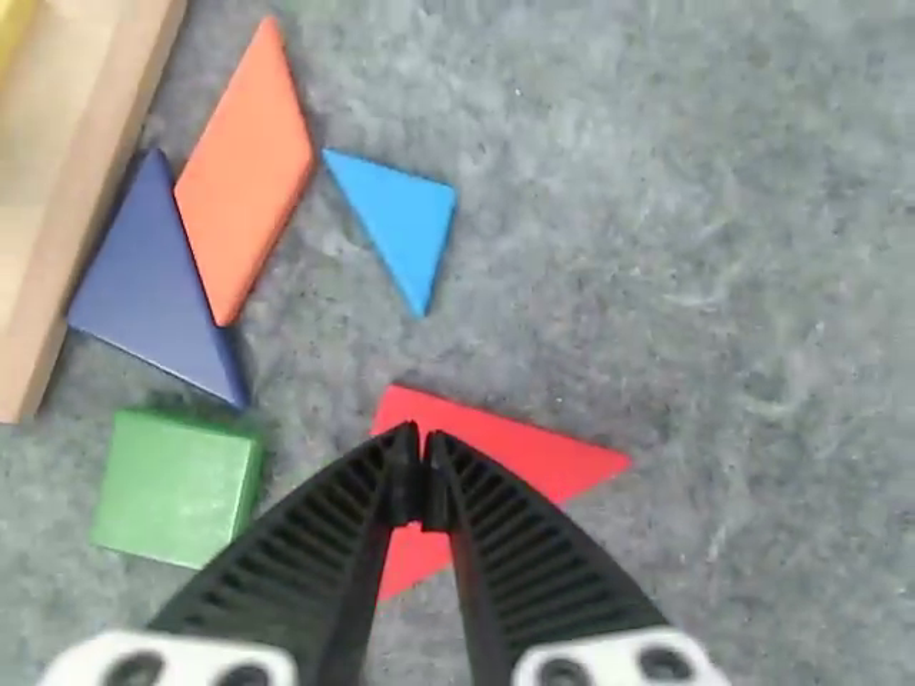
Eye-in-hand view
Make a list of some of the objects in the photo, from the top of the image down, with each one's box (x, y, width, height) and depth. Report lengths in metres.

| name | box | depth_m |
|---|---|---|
| wooden tray | [0, 0, 187, 423] | 0.160 |
| orange parallelogram block | [174, 17, 141, 309] | 0.158 |
| dark blue triangle block | [67, 149, 182, 260] | 0.158 |
| dark blue triangle block | [323, 150, 133, 167] | 0.163 |
| red triangle block | [372, 384, 258, 216] | 0.170 |
| green square block | [92, 410, 171, 159] | 0.158 |

